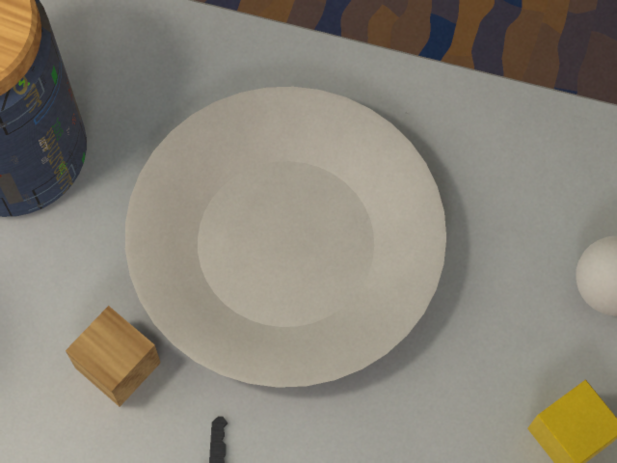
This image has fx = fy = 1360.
Input: What's the range from the camera to the plate at 285,236 in cm? A rough figure will do. Digits only.
Output: 70
Input: Quick one: point 3,17 nearer the lens than point 255,105? Write 1 for yes and 0 for no.
Output: 1
Input: I'd like the distance from the camera to the block at 114,356. (in cm) A rough figure will do. Digits only.
Output: 65
